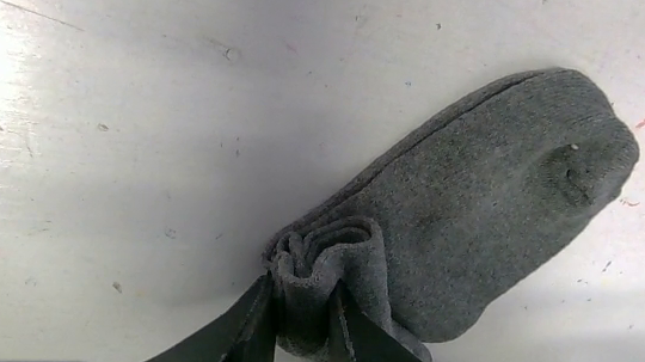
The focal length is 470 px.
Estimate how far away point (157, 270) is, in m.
0.144
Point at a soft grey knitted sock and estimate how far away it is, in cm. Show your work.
Pixel: (492, 186)
Endpoints: (285, 348), (609, 105)
Apparent size = sqrt((609 - 285)**2 + (348 - 105)**2) = 405 px
Physical size ~ 13.6 cm
Depth = focal length * physical size / apparent size = 470 * 13.6 / 405 = 15.8 cm
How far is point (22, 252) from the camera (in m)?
0.127
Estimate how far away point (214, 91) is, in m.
0.120
